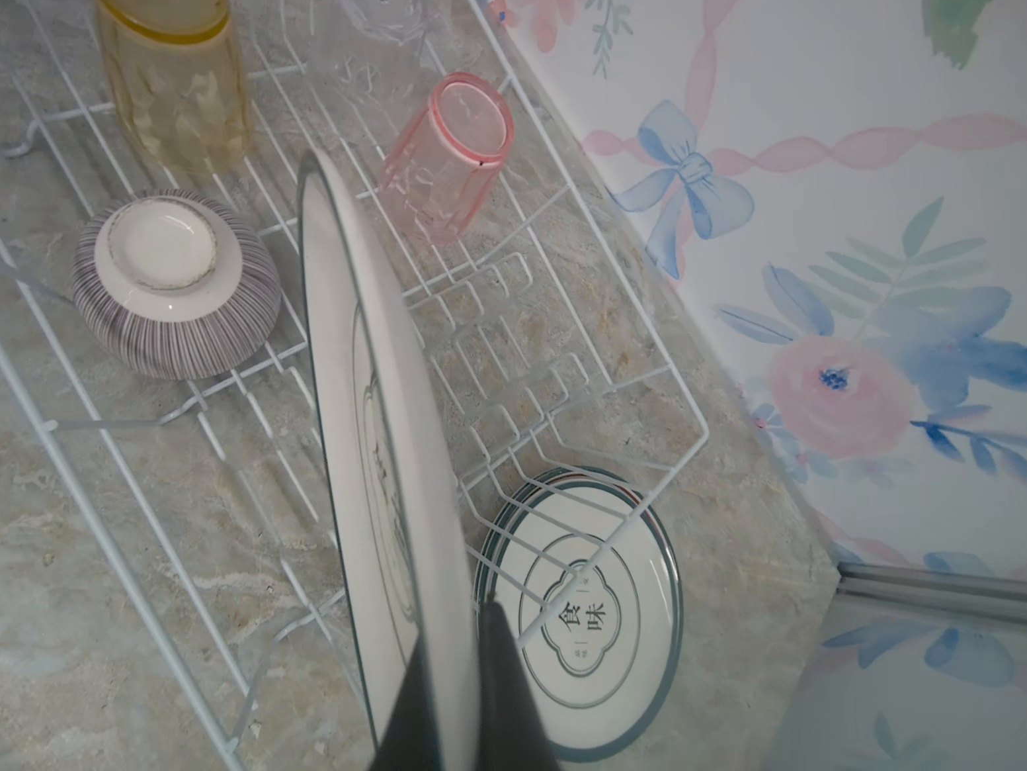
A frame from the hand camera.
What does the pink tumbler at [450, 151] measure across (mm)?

80 millimetres.

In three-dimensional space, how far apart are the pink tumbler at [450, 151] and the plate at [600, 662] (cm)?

37.6 centimetres.

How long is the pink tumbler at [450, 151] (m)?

0.132 metres.

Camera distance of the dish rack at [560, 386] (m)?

0.422 metres.

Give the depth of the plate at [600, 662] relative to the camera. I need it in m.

0.353 metres.

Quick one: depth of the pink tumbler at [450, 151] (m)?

0.297 metres.

